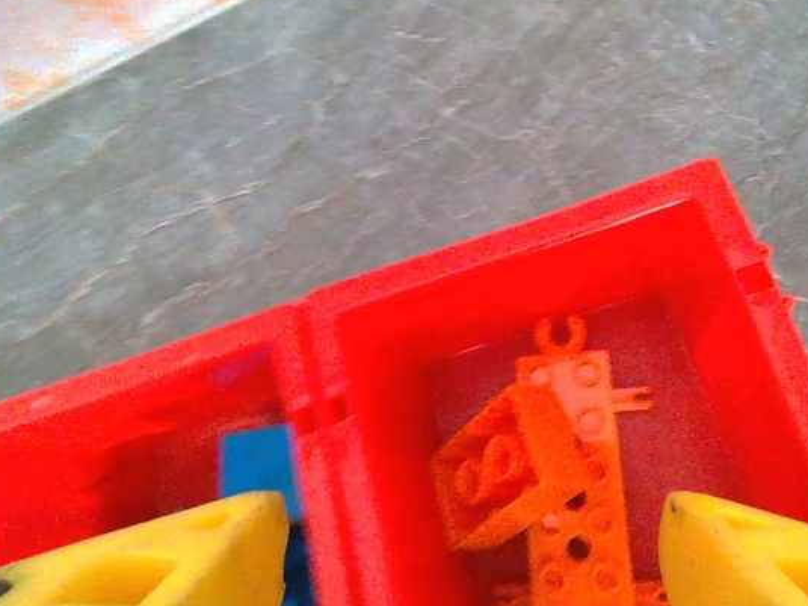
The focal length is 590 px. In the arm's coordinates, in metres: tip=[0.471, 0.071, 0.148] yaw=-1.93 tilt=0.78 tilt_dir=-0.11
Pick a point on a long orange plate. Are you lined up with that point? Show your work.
Long orange plate: at (592, 591)
Spot straight below the gripper: (543, 502)
Error right in the image ≈ 0.011 m
Error up in the image ≈ -0.027 m
Image right, in the arm's axes = (cos(yaw), sin(yaw)) = (cos(-1.93), sin(-1.93)) = (-0.352, -0.936)
Image up, in the arm's axes = (-sin(yaw), cos(yaw)) = (0.936, -0.352)
Move = error right × image right + error up × image up = 0.011 × (-0.352, -0.936) + (-0.027) × (0.936, -0.352) = (-0.029, -0.001) m
Goal = tip + move = (0.471, 0.071) + (-0.029, -0.001) = (0.442, 0.070) m
Length of the move = √((-0.029)² + (-0.001)²) = 0.029 m
Lined up (within 0.02 m)? 0.029 ≥ 0.02, so no
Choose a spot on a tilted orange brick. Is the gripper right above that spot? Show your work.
Tilted orange brick: at (497, 473)
Spot straight below the gripper: (543, 502)
Error right in the image ≈ -0.014 m
Error up in the image ≈ 0.008 m
Image right, in the arm's axes = (cos(yaw), sin(yaw)) = (cos(-1.93), sin(-1.93)) = (-0.352, -0.936)
Image up, in the arm's axes = (-sin(yaw), cos(yaw)) = (0.936, -0.352)
Move = error right × image right + error up × image up = -0.014 × (-0.352, -0.936) + 0.008 × (0.936, -0.352) = (0.012, 0.010) m
Goal = tip + move = (0.471, 0.071) + (0.012, 0.010) = (0.483, 0.081) m
Length of the move = √(0.012² + 0.010²) = 0.016 m
Lined up (within 0.02 m)? 0.016 < 0.02, so yes
